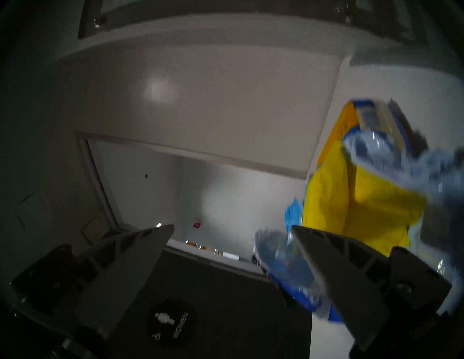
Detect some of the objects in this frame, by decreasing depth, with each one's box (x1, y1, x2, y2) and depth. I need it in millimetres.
round black restroom sign: [147, 300, 196, 347]; 897 mm
blue plastic package: [284, 198, 303, 245]; 214 mm
clear plastic bag: [253, 229, 321, 295]; 192 mm
yellow cloth: [303, 140, 426, 256]; 140 mm

